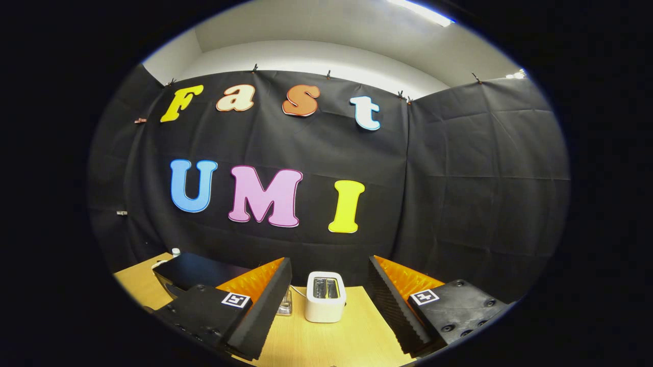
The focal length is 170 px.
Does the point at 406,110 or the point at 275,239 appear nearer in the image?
the point at 275,239

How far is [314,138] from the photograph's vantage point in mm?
854

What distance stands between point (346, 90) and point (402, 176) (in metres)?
0.731

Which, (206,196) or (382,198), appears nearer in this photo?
(206,196)

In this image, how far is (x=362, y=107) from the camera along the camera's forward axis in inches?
35.66

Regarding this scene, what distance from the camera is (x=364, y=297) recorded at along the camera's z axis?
1.996 feet

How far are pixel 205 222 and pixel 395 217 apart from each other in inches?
44.08

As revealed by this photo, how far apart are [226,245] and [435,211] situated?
116.5 centimetres

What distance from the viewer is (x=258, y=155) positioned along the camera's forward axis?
0.779 m

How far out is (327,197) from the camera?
0.872 metres

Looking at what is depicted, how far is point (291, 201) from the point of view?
82.5cm

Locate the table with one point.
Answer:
(352, 336)

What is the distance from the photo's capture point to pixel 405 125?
1009 millimetres

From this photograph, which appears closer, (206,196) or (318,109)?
(206,196)

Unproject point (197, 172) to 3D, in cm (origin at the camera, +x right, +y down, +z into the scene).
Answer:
(-71.1, -10.8, 68.1)

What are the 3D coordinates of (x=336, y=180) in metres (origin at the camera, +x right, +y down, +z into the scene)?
(0.035, -0.058, 0.885)

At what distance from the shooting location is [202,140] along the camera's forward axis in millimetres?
681

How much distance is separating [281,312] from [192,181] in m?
0.834
